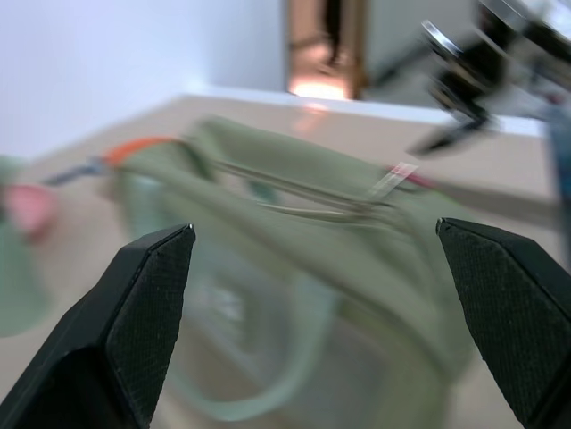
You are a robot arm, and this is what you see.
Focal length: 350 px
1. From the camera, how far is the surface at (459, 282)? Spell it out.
nine centimetres
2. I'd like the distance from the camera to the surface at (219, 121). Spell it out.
twenty-six centimetres
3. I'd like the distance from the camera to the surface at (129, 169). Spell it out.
twenty-two centimetres
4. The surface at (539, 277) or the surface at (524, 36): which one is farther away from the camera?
the surface at (524, 36)
